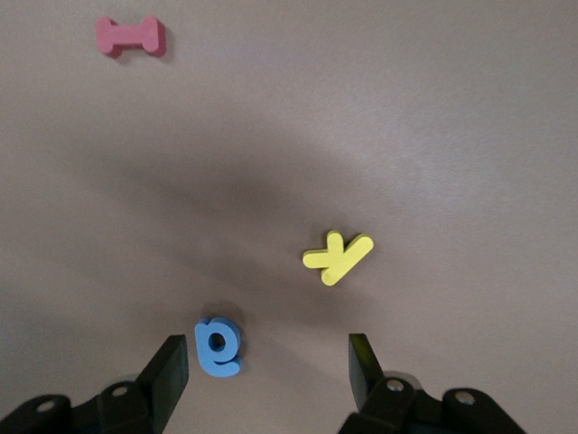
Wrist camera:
What is the distance between the camera and the surface at (60, 63)? Tell me briefly.

I'd say 0.181 m.

please estimate depth for the small blue letter
Tell me briefly. If it isn't there, say "none".

It's 0.198 m away.

